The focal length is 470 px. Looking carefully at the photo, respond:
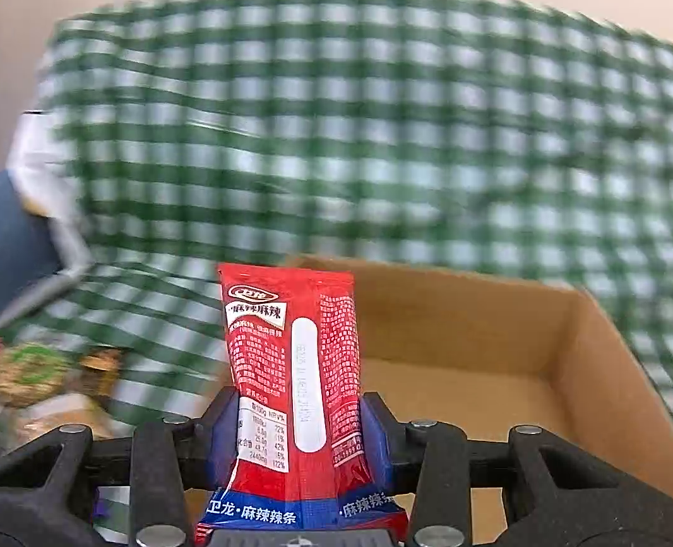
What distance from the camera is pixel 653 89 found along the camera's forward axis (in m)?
0.579

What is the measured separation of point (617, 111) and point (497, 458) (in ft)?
2.292

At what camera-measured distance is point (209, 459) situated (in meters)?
0.089

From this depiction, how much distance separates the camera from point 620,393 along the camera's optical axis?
0.296 m

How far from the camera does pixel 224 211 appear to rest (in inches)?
25.93

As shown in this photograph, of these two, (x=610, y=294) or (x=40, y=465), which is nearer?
(x=40, y=465)

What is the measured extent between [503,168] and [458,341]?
0.972 ft

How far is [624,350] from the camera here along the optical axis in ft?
1.004

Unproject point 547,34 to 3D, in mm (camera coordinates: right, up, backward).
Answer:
(320, 356, -590)

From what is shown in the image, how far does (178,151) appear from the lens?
0.625 metres

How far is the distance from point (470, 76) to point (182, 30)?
0.434 m

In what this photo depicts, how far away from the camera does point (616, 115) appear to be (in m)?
0.590

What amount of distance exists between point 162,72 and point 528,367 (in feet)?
2.080

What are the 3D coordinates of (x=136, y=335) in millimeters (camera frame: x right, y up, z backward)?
(-237, -72, -522)

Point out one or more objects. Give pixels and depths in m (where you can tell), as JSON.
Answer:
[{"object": "green ring", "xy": [34, 371]}, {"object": "cardboard box", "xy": [590, 372], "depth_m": 0.357}, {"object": "spicy-strip pack", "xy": [293, 372]}, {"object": "green-and-white checked cloth", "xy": [432, 119], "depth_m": 0.625}]

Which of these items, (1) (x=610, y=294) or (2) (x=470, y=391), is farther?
(1) (x=610, y=294)

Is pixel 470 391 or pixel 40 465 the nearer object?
pixel 40 465

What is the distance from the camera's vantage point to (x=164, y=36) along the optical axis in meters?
0.636
